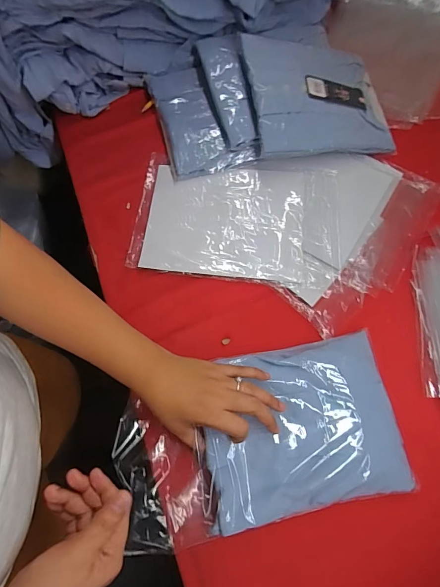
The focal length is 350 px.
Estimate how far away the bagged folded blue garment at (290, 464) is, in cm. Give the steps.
Edges: (117, 476), (393, 408)
Real span ~ 37.0 cm
Apparent span = sqrt((393 - 117)**2 + (476 - 408)**2) = 284 px
Distance = focal length * real span / apparent span = 350 * 37.0 / 284 = 45.6 cm
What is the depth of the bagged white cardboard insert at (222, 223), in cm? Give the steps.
Edges: (140, 207), (339, 238)
Real span ~ 33.1 cm
Apparent span = sqrt((339 - 140)**2 + (238 - 207)**2) = 201 px
Distance = focal length * real span / apparent span = 350 * 33.1 / 201 = 57.6 cm
